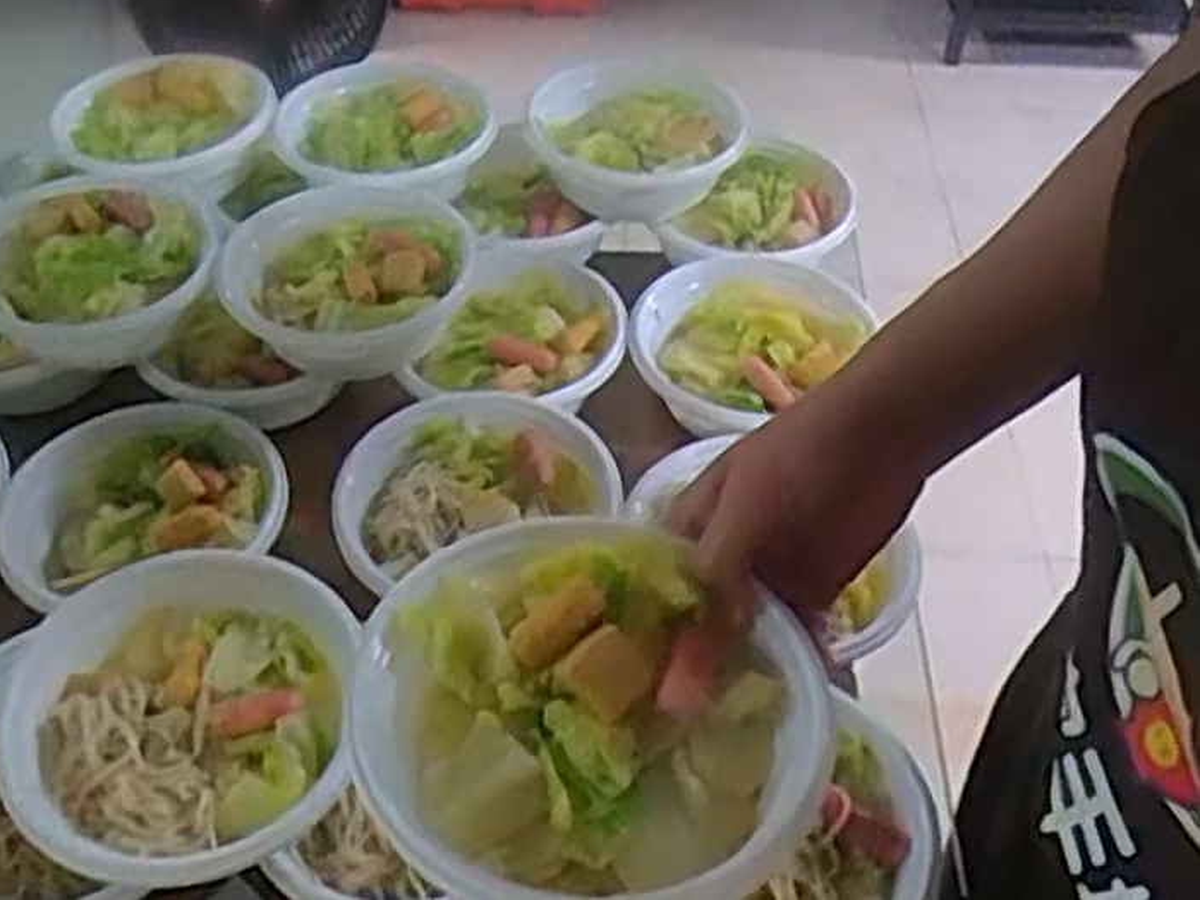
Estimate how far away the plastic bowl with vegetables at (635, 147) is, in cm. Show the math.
Edges: (527, 134), (746, 134)
Real size ≈ 16.1 cm
Apparent size = 746 − 527 = 219 px
Focal length ≈ 1250 px
Distance from the camera = focal length × real size ÷ apparent size = 1250 × 16.1 ÷ 219 = 91.9 cm
